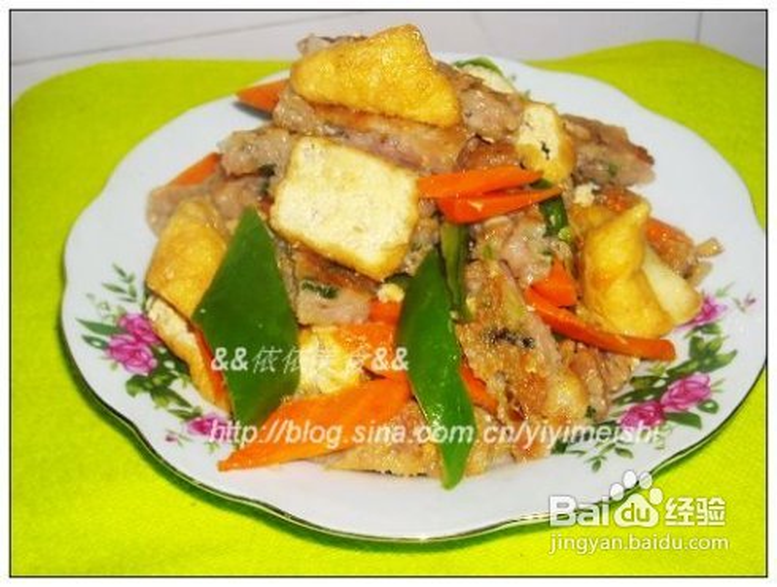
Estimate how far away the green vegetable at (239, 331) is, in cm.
50.7
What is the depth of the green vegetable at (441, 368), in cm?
49.7
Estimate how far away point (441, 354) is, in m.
0.49
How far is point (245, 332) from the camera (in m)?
0.50
